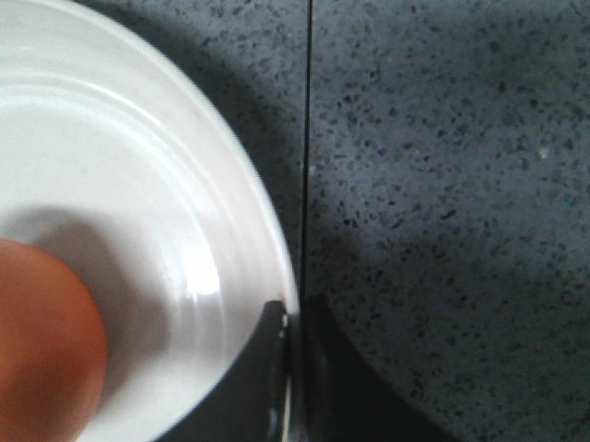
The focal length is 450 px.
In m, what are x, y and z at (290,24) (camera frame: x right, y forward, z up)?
(0.000, 0.139, 0.056)

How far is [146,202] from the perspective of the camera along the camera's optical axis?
0.138 metres

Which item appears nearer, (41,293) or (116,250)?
(41,293)

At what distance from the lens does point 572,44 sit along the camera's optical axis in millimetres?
127

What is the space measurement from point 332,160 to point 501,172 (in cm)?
4.8

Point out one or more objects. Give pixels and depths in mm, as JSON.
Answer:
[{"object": "orange", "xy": [37, 341], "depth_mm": 112}]

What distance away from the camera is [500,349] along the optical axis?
0.133 meters

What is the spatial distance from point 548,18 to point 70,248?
15.7 centimetres

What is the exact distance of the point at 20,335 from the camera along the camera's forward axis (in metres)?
0.109

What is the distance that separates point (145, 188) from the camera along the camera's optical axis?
0.453 feet

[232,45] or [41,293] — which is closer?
[41,293]

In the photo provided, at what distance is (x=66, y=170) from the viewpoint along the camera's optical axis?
14.2cm

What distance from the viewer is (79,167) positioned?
0.463ft

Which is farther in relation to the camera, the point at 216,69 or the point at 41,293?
the point at 216,69

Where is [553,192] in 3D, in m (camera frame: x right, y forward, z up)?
(0.074, 0.129, 0.005)

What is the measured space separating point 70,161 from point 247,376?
0.097 meters

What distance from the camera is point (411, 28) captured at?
0.134 m

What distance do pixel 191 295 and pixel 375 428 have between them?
87mm
